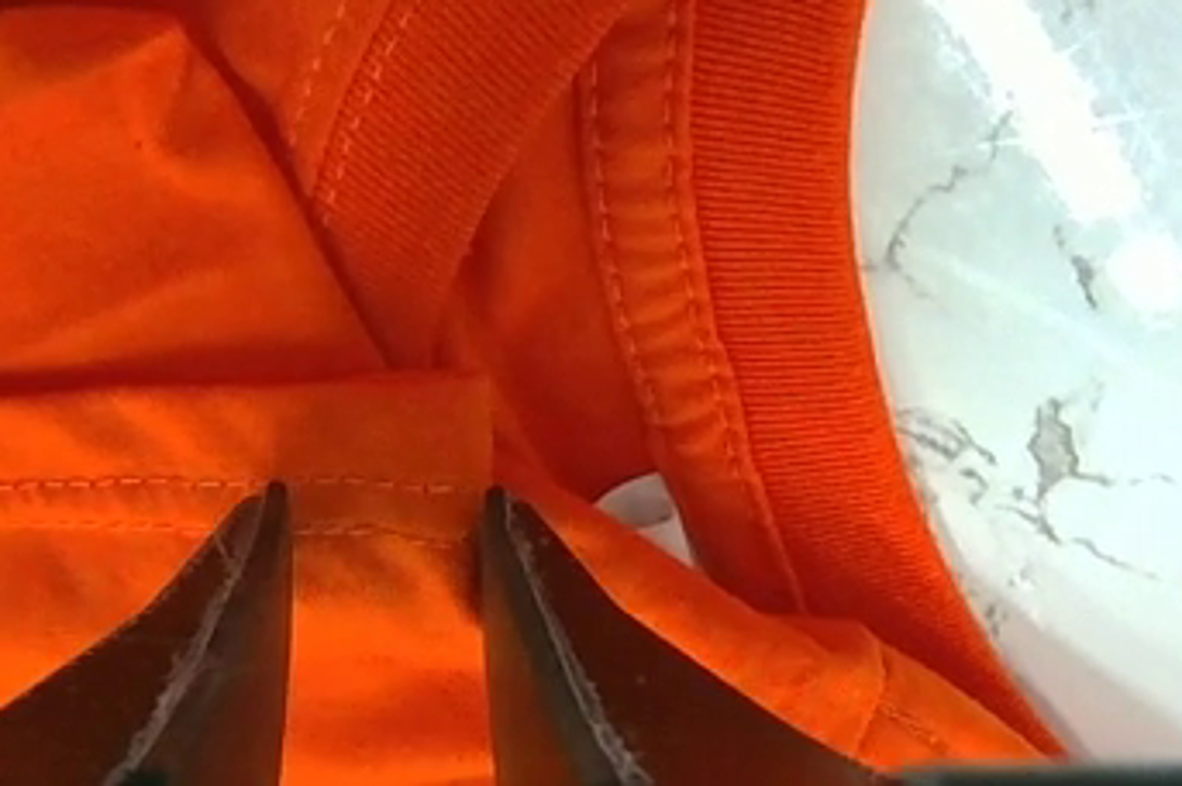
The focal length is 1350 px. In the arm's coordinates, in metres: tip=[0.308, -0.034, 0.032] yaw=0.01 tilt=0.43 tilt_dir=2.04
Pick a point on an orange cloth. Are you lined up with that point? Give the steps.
Orange cloth: pixel (180, 8)
Going straight down, the gripper lands at: (383, 528)
Gap right in the image ≈ -0.024 m
Gap up in the image ≈ 0.053 m
Image right, in the arm's axes = (cos(yaw), sin(yaw)) = (cos(0.01), sin(0.01)) = (1.000, 0.010)
Image up, in the arm's axes = (-sin(yaw), cos(yaw)) = (-0.010, 1.000)
Move = gap right × image right + gap up × image up = -0.024 × (1.000, 0.010) + 0.053 × (-0.010, 1.000) = (-0.025, 0.053) m
Goal = tip + move = (0.308, -0.034) + (-0.025, 0.053) = (0.283, 0.019) m
Length of the move = √((-0.025)² + 0.053²) = 0.059 m
Lined up (within 0.02 m)? 0.059 ≥ 0.02, so no
